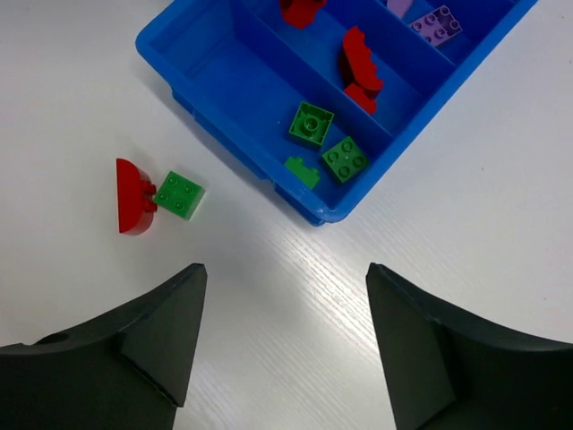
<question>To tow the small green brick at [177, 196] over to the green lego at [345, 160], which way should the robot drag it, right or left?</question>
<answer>right</answer>
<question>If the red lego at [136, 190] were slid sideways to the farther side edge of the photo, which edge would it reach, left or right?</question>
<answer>right</answer>
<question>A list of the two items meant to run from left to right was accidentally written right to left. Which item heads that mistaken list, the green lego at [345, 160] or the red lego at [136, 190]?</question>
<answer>the green lego</answer>
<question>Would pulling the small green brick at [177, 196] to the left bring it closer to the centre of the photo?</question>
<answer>no</answer>
